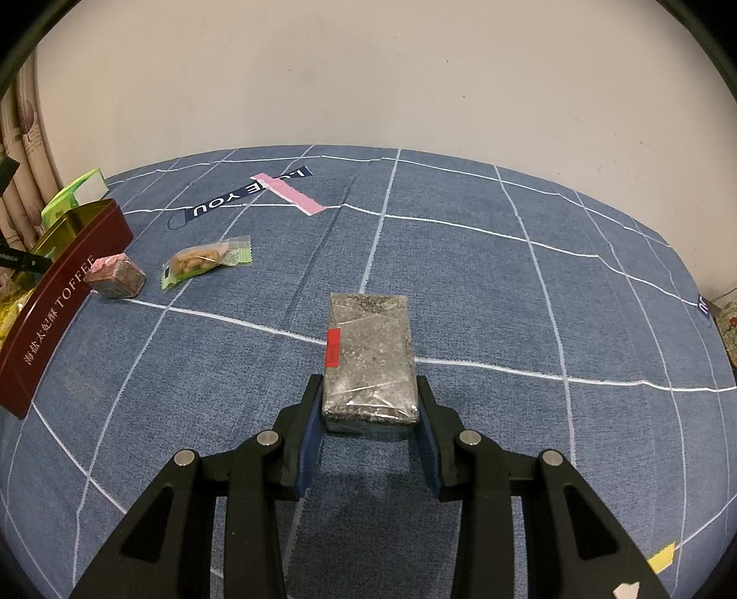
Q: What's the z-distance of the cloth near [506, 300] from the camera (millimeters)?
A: The depth is 163 mm.
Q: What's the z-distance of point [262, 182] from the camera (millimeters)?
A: The depth is 264 mm.
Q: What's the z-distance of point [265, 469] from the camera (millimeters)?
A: The depth is 66 mm.
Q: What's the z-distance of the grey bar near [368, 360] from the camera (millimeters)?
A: The depth is 108 mm.
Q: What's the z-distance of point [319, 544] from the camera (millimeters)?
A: The depth is 82 mm.
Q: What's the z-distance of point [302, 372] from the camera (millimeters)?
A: The depth is 132 mm.
